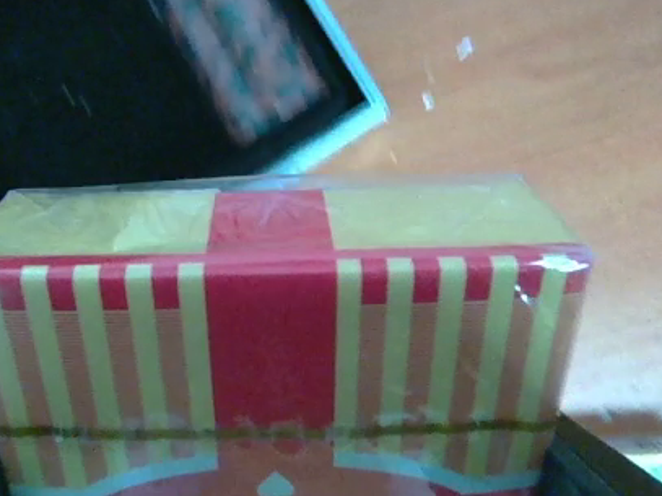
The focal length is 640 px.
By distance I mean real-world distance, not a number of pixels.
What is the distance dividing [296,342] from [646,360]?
0.231 m

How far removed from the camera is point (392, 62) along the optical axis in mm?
250

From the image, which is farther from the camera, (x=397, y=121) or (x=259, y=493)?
(x=397, y=121)

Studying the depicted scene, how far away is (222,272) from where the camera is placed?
0.203ft

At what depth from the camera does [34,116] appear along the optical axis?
0.247m

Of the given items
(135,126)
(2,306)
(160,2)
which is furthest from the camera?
(135,126)

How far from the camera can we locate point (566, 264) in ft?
0.215

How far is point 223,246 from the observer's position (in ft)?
0.215

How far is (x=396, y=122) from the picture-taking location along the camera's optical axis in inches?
9.91

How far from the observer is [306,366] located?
6.7 cm

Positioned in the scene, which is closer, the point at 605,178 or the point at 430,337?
the point at 430,337

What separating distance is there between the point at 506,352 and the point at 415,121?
0.193 metres

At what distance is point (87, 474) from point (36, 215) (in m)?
0.031

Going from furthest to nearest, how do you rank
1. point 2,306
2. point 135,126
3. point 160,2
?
point 135,126
point 160,2
point 2,306

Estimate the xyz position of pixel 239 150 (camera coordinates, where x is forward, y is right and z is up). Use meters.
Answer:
(0.221, -0.032, 0.034)

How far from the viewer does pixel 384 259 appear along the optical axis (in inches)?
2.52

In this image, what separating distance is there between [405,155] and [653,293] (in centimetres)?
10.8

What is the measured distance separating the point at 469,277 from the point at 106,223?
0.040 meters

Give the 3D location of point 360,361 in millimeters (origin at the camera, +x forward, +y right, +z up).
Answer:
(68, 3, -12)

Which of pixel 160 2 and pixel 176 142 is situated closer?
pixel 160 2

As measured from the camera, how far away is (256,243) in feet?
0.219

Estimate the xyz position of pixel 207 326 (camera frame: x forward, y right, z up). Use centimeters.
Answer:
(6.4, -1.3, -0.8)

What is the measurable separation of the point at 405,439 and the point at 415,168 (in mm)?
189
